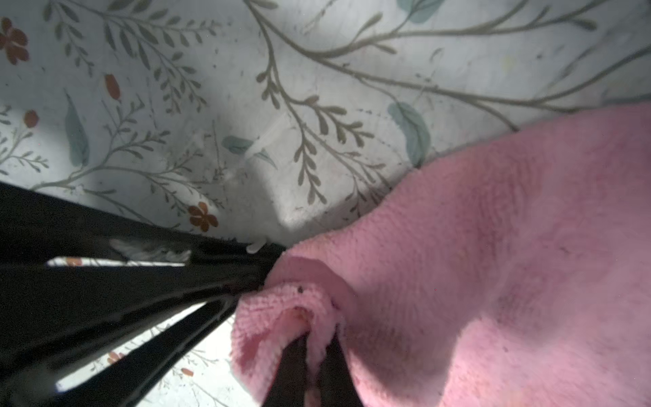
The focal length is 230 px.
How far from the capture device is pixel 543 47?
72 millimetres

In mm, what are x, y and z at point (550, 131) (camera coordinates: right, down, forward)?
(71, -19, 69)

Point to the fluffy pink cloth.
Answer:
[493, 264]

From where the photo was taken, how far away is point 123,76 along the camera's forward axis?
94mm

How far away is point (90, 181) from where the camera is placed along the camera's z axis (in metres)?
0.111

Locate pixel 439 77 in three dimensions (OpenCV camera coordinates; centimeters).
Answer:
(4.2, -3.9, 7.8)

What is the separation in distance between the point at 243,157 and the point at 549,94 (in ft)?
0.361

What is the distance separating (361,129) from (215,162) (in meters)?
0.063

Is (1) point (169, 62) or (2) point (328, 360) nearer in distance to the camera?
(2) point (328, 360)

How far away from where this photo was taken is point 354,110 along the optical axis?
85 mm

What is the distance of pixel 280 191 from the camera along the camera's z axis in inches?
3.85

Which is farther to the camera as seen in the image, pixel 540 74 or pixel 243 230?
pixel 243 230

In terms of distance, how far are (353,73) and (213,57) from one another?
0.053 m

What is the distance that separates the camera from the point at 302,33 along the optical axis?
0.080 metres

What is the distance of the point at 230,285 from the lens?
0.082m

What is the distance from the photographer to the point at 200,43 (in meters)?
0.086
